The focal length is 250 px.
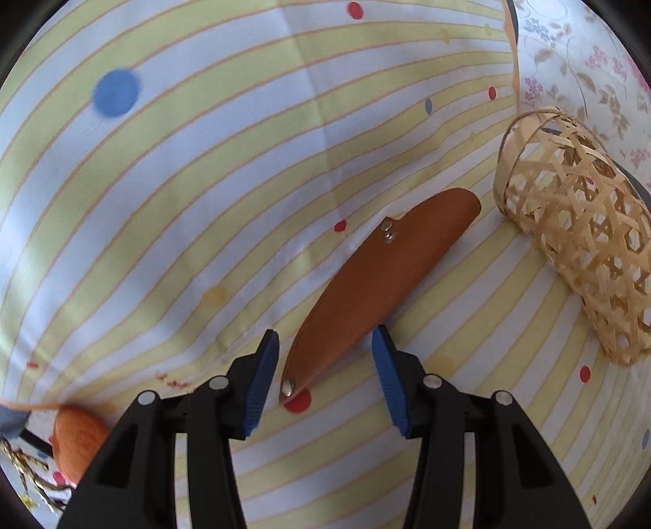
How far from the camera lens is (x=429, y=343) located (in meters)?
0.108

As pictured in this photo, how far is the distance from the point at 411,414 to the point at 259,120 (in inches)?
4.27

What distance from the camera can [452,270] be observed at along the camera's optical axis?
128 mm

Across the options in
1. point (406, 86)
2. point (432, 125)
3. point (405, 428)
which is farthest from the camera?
point (432, 125)

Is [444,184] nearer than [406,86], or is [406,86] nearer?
[406,86]

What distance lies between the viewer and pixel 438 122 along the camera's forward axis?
0.453 ft

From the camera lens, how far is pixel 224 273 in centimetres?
10.8

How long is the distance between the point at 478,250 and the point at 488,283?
0.024 m

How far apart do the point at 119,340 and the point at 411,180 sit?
0.195 meters

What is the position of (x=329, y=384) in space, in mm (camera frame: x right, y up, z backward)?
(2, -54, -116)

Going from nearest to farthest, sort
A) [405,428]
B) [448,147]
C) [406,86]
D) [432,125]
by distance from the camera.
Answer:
[405,428] → [406,86] → [432,125] → [448,147]

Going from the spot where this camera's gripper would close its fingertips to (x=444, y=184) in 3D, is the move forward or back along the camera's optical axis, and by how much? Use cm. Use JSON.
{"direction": "forward", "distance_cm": 3.5}

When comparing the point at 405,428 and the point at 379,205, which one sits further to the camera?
the point at 379,205

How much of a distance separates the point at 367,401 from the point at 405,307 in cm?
5.0

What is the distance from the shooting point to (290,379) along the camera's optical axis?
121 millimetres

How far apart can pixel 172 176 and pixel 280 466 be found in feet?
0.425

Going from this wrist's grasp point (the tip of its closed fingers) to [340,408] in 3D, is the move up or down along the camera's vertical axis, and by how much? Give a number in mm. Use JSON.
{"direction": "down", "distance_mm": 29}

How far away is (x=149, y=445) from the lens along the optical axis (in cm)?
4.4

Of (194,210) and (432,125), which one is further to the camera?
(432,125)

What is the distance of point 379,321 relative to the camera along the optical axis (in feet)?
0.380

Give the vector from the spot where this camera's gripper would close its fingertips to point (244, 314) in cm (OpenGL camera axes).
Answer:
(-4.4, 1.3, -0.1)

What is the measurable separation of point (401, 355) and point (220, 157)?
0.098 meters

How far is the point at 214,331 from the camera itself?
0.122 m

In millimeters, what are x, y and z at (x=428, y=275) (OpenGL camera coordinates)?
(56, 0, -129)

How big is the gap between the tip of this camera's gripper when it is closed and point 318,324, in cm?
0.9

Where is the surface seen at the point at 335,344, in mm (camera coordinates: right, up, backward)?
(5, -34, -120)

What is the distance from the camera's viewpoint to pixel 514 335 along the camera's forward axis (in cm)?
9.7
